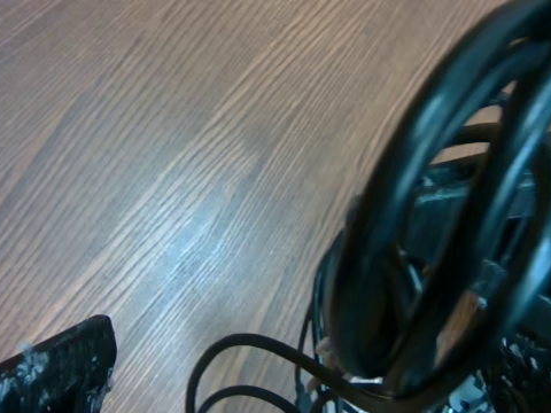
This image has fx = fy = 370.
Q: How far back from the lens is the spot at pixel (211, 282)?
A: 380 mm
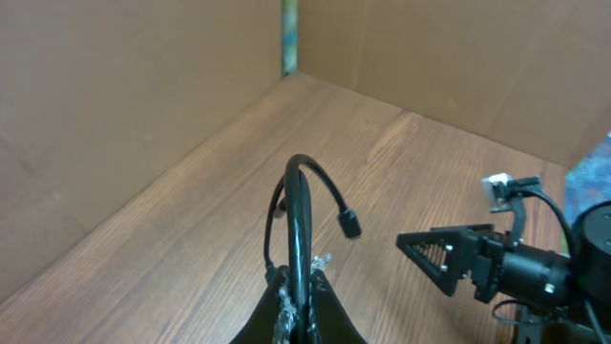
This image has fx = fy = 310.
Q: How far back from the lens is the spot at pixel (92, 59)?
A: 485 mm
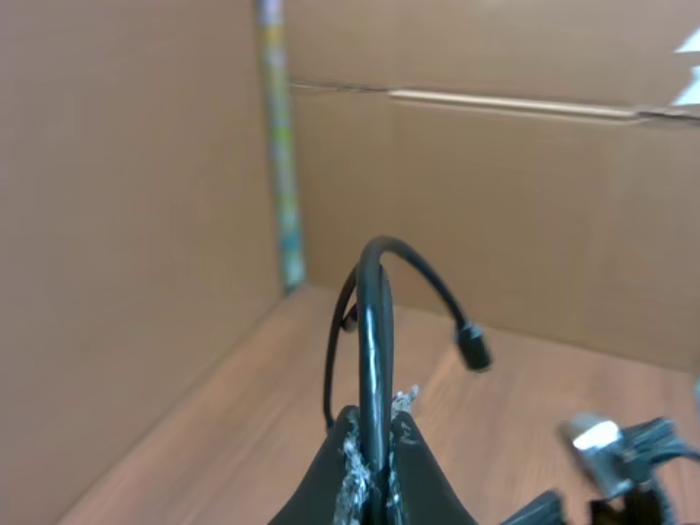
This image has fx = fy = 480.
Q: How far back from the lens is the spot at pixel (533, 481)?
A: 644 mm
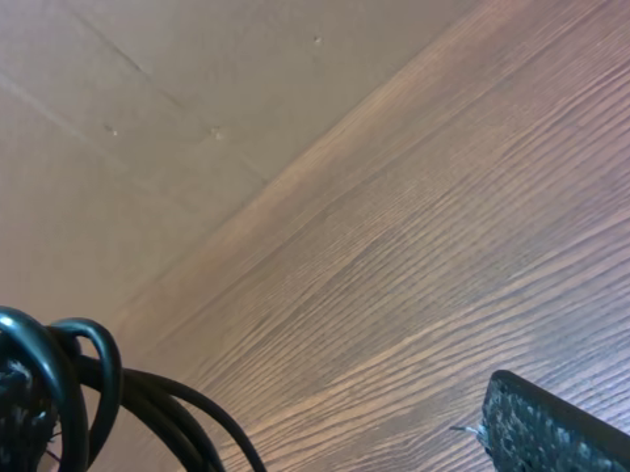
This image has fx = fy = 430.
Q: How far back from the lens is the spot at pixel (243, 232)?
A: 638 mm
